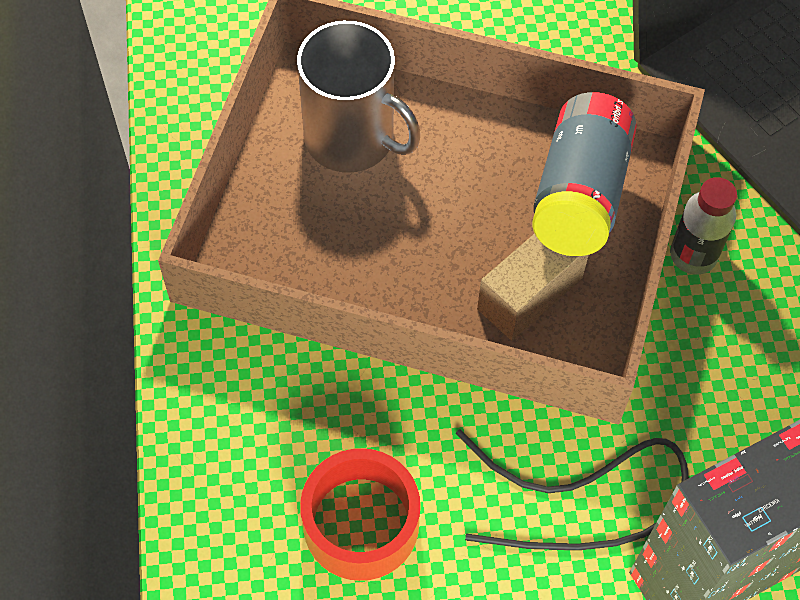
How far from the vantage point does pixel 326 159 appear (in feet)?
4.220

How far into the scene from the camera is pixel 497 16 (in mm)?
1383

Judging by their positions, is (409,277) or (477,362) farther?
(409,277)

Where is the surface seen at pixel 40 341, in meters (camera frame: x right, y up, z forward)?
(-0.320, -0.037, 1.265)

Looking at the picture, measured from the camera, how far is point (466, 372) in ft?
3.900

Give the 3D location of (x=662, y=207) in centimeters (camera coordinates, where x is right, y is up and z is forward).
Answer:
(23.7, 8.3, 128.4)

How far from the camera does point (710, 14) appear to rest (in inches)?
53.79

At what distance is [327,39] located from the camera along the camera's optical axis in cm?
124.5

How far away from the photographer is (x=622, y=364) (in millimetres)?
1213

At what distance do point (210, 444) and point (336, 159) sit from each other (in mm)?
284

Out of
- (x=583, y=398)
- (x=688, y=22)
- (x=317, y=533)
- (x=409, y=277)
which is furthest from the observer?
(x=688, y=22)

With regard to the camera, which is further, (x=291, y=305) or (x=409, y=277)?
(x=409, y=277)

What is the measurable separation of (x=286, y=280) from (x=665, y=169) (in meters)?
0.362

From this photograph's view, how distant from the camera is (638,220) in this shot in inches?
50.31

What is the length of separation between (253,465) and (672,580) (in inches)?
13.86

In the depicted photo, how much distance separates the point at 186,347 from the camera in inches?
48.00

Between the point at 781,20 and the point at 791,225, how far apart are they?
223mm
